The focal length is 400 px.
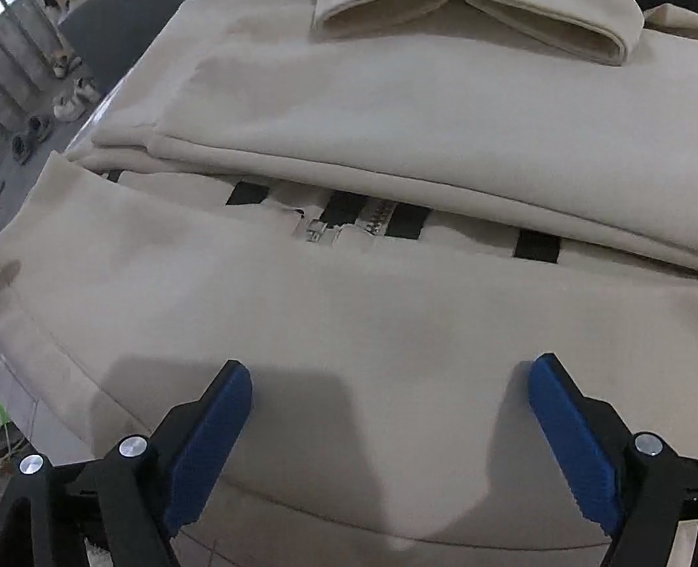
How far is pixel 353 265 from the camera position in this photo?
0.14 metres

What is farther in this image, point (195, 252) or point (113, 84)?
point (113, 84)

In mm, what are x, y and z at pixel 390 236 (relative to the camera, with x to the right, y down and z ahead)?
(15, -17, 147)

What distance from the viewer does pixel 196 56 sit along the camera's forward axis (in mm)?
211

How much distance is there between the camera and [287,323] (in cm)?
13.2

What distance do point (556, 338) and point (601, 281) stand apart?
0.090 feet

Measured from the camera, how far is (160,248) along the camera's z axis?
0.16 meters

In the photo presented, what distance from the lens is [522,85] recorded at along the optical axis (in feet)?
0.50

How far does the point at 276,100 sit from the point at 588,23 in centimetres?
15.9

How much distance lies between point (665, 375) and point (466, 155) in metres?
0.10

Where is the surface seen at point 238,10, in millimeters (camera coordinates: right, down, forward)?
(-88, -199, 242)

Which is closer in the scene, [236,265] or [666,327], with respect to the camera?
[666,327]

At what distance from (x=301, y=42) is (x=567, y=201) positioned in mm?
174

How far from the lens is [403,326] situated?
124mm

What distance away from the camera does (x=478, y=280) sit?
0.13 metres

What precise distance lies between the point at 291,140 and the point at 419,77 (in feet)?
0.22

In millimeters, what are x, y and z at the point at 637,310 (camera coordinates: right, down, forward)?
(92, 10, 106)

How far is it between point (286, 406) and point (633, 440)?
0.311ft

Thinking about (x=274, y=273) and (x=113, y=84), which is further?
(x=113, y=84)

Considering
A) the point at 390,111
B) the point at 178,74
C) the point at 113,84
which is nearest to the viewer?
the point at 390,111

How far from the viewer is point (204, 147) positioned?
0.17m

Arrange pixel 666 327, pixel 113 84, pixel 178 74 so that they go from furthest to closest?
1. pixel 113 84
2. pixel 178 74
3. pixel 666 327

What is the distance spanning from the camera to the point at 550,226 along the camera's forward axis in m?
0.12
